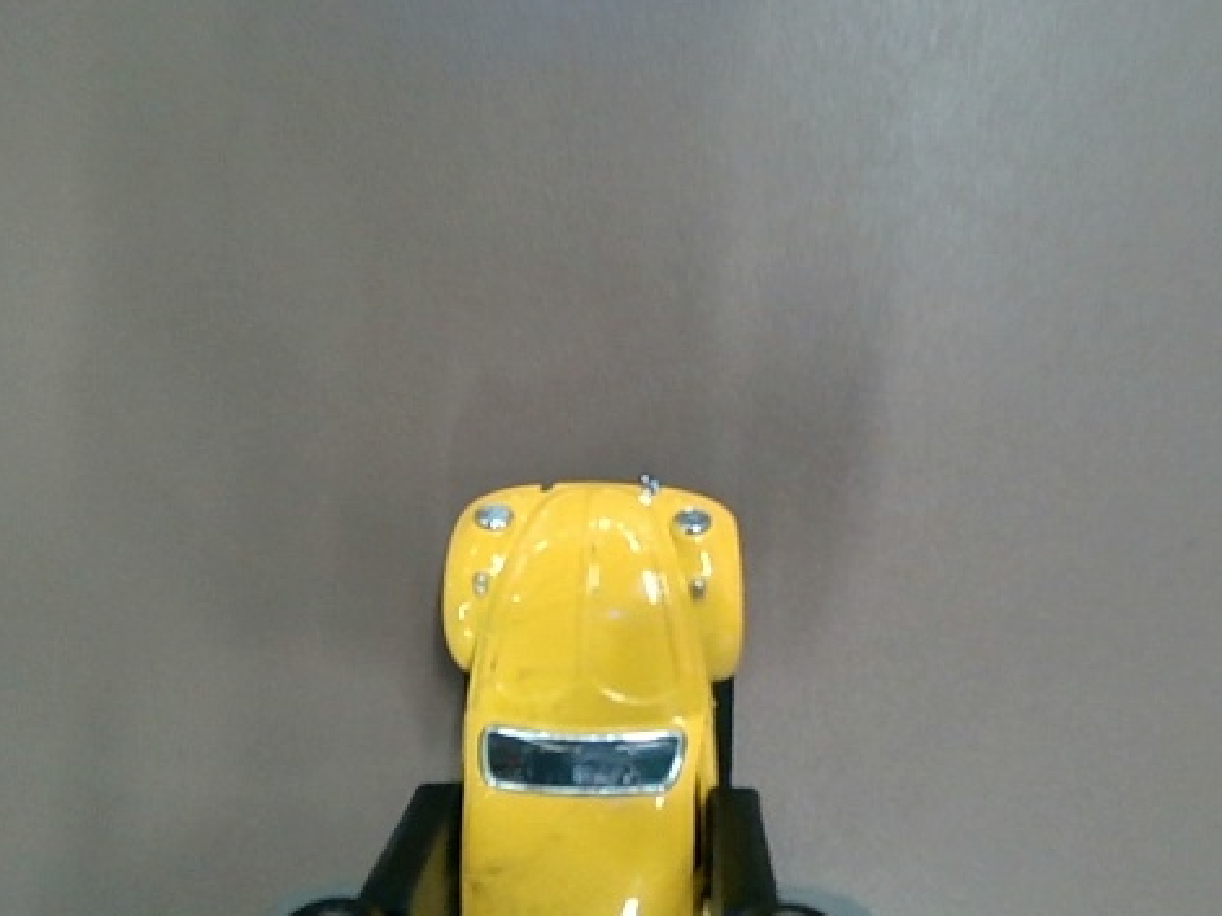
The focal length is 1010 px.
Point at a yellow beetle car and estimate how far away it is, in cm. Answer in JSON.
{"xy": [590, 787], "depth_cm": 14.3}
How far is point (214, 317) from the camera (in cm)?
17.6
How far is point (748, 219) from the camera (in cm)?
17.5
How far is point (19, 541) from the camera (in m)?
0.180
